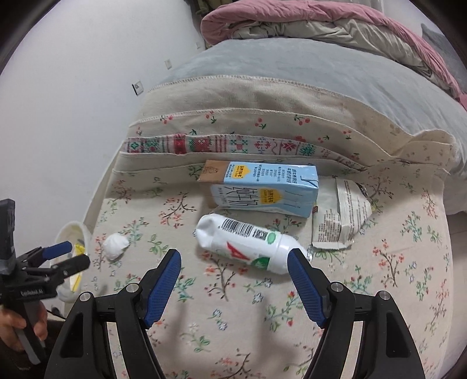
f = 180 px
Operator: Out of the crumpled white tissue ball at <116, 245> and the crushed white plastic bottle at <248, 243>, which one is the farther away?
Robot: The crumpled white tissue ball.
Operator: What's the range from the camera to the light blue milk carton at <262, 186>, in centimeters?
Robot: About 16.6 centimeters.
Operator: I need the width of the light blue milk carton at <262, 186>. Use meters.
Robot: About 0.053 meters.
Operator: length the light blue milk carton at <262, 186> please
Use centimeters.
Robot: About 10.4 centimeters.
